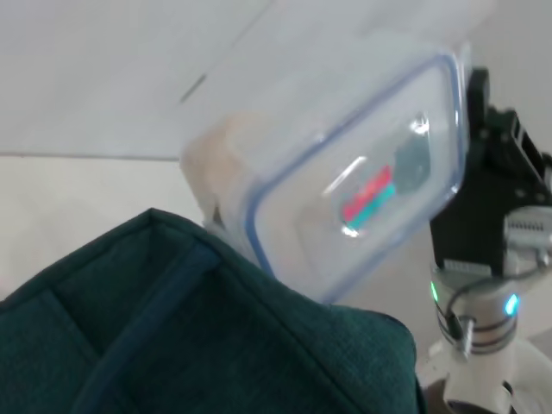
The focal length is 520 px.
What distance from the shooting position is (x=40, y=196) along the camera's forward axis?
1.618 feet

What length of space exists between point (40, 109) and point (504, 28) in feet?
4.548

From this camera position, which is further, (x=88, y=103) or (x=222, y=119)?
(x=222, y=119)

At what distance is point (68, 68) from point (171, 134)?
25.3 centimetres

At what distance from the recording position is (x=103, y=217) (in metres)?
0.547

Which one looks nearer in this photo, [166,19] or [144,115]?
[166,19]

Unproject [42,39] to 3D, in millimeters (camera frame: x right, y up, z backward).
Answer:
(-168, 126, -393)

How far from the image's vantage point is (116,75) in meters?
0.495

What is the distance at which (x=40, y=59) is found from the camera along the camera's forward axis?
41.1 cm

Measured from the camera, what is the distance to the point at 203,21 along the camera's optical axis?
512 millimetres

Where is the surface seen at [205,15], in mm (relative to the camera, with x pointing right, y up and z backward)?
(-62, 186, -507)

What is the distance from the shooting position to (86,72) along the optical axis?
0.462m

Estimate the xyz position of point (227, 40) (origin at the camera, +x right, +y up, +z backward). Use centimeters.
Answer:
(-4.7, 18.4, -57.6)

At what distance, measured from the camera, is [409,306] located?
1.621 m

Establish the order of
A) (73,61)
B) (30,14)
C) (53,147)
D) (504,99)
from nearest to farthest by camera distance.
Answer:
(30,14), (73,61), (53,147), (504,99)

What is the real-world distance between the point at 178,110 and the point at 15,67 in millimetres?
256

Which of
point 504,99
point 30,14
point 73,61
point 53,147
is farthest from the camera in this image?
point 504,99

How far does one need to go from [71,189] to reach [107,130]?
0.260ft

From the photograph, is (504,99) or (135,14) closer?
(135,14)

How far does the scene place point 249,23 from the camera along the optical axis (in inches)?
22.70

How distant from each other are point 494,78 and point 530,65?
0.096 m

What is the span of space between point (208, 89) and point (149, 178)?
0.462 feet

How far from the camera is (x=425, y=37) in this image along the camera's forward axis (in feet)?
3.832
